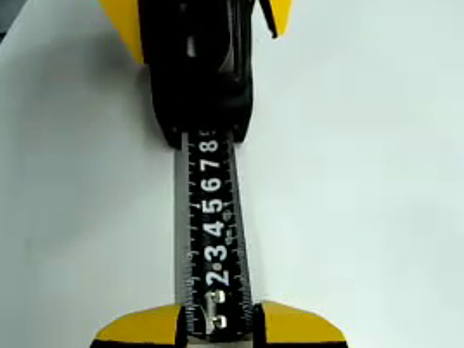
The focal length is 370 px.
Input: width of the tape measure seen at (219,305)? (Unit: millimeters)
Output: Approximately 22 millimeters.
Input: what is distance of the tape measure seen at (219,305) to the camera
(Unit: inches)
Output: Approximately 4.5 inches.
